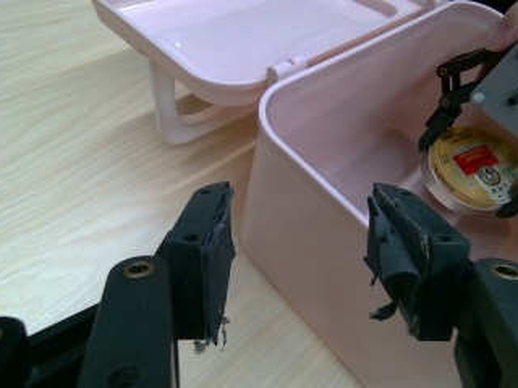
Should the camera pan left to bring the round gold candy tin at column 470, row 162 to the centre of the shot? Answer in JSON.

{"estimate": "no"}

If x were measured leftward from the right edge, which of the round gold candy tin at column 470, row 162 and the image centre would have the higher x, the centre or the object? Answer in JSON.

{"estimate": "the centre"}

